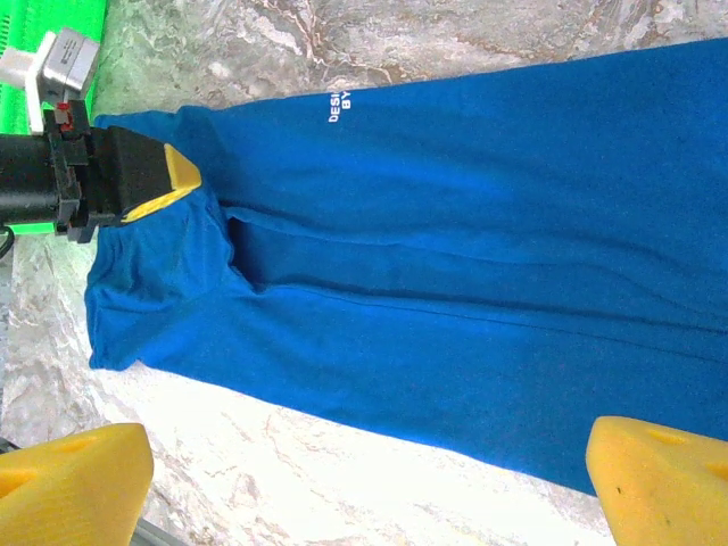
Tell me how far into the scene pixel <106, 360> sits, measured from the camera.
approx. 47 cm

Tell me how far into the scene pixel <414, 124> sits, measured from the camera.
approx. 30 cm

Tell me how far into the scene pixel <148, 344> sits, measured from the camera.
approx. 42 cm

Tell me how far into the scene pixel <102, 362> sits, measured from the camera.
approx. 47 cm

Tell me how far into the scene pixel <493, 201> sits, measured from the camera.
approx. 27 cm

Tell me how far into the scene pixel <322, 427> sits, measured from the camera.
approx. 33 cm

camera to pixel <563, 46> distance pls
approx. 25 cm

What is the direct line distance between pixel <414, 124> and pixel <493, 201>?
approx. 8 cm

